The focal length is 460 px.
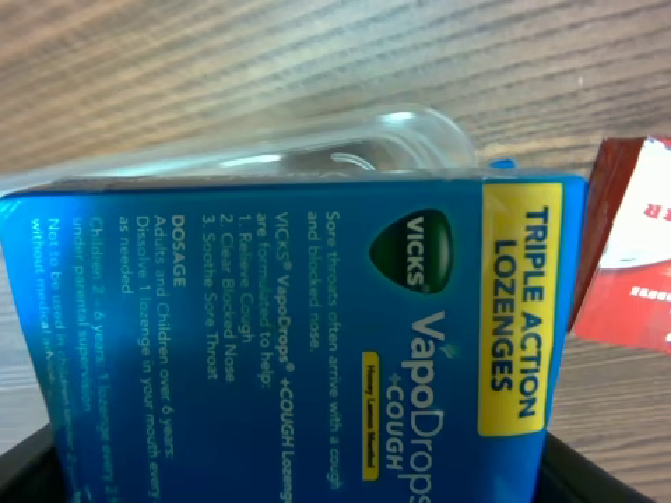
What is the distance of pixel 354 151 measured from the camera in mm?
218

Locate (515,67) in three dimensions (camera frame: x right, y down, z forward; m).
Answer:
(0.079, -0.081, 0.207)

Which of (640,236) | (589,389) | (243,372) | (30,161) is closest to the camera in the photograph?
(243,372)

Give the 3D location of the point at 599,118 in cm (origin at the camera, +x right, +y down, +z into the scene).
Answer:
(11.7, -6.0, 21.2)

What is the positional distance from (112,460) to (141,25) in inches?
8.11

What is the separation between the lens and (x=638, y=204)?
19.3 cm

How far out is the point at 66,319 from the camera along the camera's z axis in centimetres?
5.8

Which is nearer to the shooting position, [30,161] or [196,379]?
[196,379]

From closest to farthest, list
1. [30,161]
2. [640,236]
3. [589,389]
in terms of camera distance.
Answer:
[640,236], [30,161], [589,389]

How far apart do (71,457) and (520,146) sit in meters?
0.212

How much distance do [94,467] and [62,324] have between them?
2.2 centimetres

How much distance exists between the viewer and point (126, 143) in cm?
21.9

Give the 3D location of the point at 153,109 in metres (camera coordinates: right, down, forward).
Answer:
(-0.090, -0.070, 0.214)

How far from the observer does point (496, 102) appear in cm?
21.1

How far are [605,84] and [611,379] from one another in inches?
5.75

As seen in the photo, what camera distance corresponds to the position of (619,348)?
242mm

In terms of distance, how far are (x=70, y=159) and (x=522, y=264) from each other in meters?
0.233

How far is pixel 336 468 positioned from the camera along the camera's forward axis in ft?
0.207

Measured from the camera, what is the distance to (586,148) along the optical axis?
216 mm

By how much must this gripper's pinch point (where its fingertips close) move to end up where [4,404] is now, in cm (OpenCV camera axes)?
(-19.7, 6.2, 16.9)

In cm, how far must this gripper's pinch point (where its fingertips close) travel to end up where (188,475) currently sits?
3.4

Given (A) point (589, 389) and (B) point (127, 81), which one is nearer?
(B) point (127, 81)

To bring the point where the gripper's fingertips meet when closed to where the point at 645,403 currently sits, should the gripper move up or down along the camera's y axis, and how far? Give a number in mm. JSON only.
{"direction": "down", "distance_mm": 44}

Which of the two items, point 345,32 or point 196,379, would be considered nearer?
point 196,379

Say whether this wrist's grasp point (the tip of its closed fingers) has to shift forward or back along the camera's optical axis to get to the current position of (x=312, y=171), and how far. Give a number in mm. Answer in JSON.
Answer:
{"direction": "forward", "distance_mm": 126}

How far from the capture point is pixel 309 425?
6.2 centimetres

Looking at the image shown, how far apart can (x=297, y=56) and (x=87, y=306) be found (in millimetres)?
179
